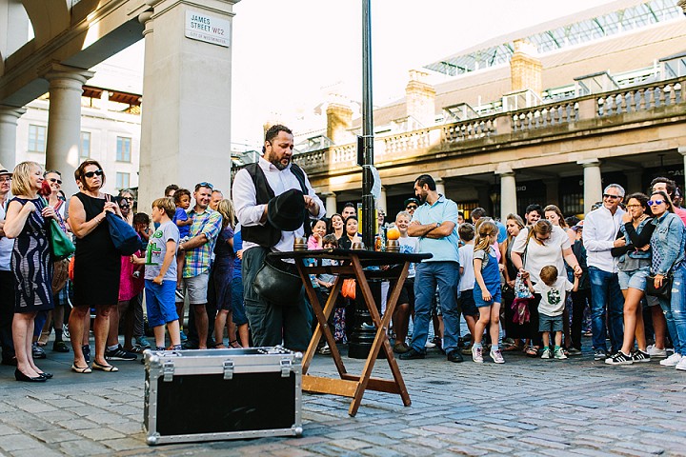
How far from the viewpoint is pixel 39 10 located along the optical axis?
15406mm

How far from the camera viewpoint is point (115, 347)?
7734 millimetres

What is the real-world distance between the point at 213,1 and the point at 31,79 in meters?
8.05

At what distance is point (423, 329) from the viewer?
8.23m

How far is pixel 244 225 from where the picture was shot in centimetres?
482

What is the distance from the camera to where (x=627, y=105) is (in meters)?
21.3

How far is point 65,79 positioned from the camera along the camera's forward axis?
48.2ft

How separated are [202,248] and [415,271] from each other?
2617 mm

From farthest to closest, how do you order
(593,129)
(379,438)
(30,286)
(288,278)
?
(593,129) → (30,286) → (288,278) → (379,438)

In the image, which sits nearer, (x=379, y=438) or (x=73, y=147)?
(x=379, y=438)

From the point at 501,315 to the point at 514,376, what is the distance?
375 cm

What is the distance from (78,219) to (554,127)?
64.3ft

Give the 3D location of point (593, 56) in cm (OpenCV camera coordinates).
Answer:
(1214, -835, 3259)

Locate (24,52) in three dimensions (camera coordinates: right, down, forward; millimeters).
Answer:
(-7787, -4295, 16406)

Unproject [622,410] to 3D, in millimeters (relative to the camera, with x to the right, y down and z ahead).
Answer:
(2017, 1316, 4844)

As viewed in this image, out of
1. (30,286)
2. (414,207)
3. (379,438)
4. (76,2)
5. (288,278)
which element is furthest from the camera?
(76,2)

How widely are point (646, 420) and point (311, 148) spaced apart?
105 feet

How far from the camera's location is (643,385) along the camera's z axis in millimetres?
6137

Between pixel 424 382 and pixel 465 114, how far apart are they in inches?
959

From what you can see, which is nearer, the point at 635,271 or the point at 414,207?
the point at 635,271

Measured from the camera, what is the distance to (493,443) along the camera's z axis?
3773mm

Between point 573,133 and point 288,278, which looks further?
point 573,133

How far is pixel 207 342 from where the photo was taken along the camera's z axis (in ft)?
28.3
